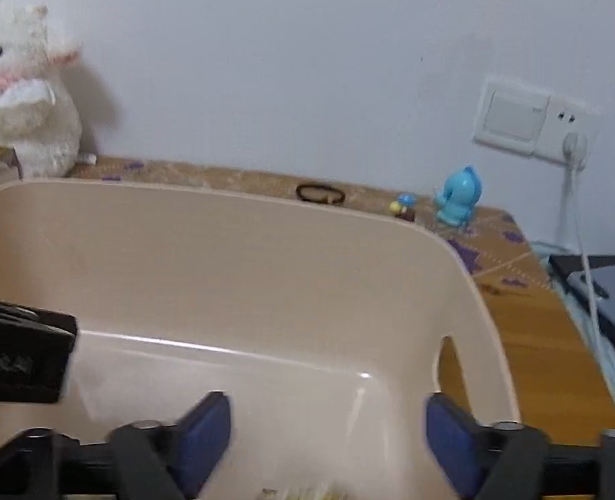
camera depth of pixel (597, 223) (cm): 66.8
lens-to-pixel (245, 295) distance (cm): 32.7
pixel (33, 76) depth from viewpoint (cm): 50.1
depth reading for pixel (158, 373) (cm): 32.0
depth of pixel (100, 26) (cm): 56.4
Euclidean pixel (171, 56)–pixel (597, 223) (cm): 64.5
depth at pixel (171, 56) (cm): 58.5
